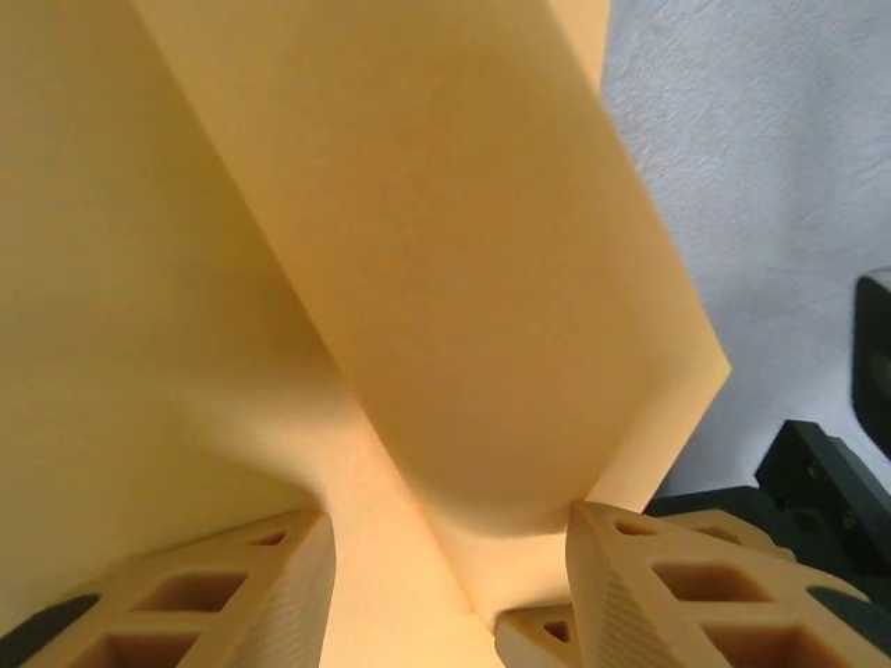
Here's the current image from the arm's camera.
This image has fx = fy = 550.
The horizontal offset in the image from the tool tip to the orange paper near [460, 279] is 0.002 m right.
In the gripper frame, the vertical correction needed to align with the orange paper near [460, 279] is 0.044 m up.
